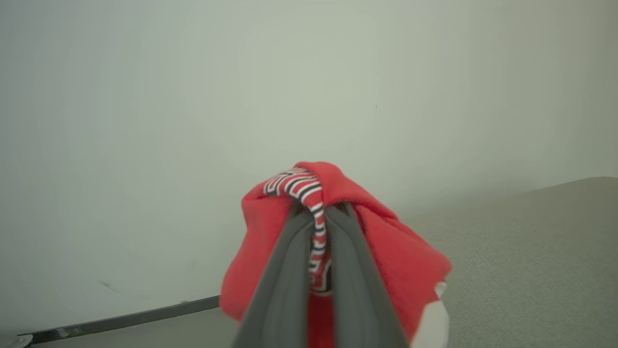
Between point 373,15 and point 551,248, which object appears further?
point 373,15

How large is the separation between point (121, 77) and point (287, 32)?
283mm

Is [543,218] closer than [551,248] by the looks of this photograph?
No

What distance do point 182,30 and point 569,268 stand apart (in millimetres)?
671

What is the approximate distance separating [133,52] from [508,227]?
26.94 inches

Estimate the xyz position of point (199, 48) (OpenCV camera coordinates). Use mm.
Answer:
(-181, -203, 387)

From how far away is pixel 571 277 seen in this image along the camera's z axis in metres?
0.301

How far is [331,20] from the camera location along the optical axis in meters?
0.415

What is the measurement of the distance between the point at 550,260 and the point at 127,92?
2.296 feet

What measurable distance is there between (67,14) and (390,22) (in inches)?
20.86

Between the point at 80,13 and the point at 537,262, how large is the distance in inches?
30.47

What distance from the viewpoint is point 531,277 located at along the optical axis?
1.018ft

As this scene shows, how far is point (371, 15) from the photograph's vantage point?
1.400ft

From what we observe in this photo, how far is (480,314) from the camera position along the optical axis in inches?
10.78

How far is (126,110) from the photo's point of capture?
1.298 ft

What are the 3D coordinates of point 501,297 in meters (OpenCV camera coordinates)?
(0.239, 0.155, 0.291)

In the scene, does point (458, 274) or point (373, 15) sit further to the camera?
point (373, 15)

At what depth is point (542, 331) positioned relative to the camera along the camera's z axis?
24.8 cm

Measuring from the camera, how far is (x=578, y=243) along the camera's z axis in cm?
35.2

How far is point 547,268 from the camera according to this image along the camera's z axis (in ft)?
1.050

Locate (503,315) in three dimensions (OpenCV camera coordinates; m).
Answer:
(0.226, 0.167, 0.270)
